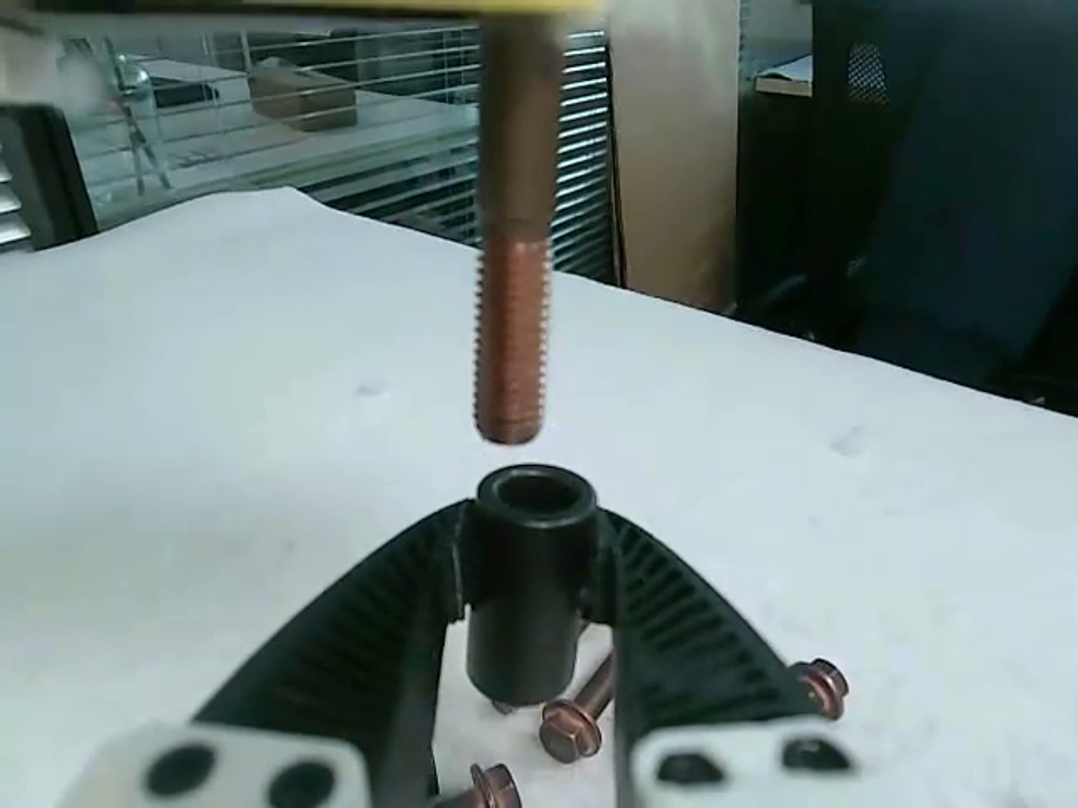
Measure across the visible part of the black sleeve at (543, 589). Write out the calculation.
Actual size ≈ 1.9 cm
Opposite edges: (475, 573), (586, 600)
Apparent size = √((586 − 475)² + (600 − 573)²) = 114 px
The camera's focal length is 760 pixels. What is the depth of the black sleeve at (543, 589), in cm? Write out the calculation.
Depth = focal length × actual size / apparent size = 760 × 1.9 / 114 = 12.7 cm
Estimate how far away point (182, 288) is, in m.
0.56
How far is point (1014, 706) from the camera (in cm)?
26.7
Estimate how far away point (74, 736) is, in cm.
24.9
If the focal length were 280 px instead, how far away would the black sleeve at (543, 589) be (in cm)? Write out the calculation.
Depth = focal length × actual size / apparent size = 280 × 1.9 / 114 = 4.7 cm
